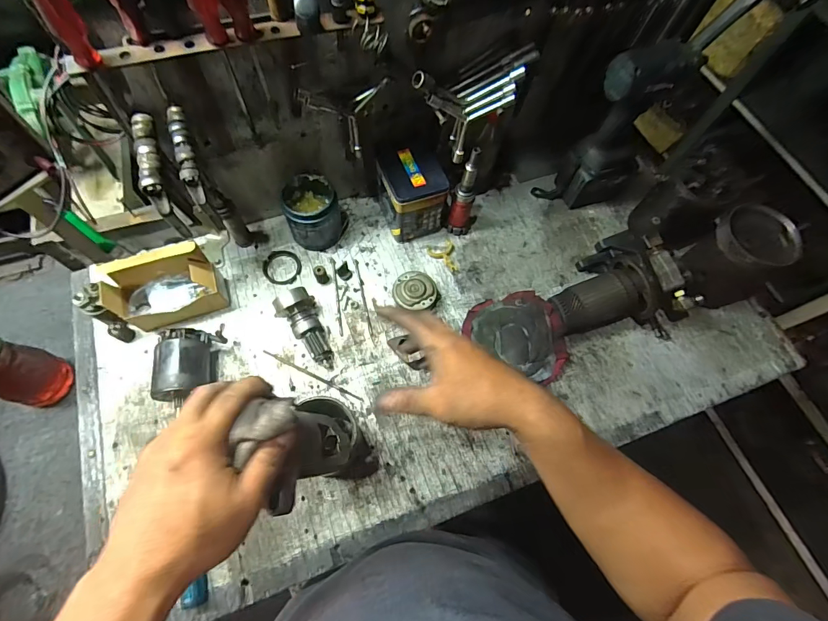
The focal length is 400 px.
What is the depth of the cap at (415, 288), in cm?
68.2
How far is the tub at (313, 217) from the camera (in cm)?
69.3
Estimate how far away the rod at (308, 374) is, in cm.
63.5
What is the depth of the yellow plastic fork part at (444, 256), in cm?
72.5
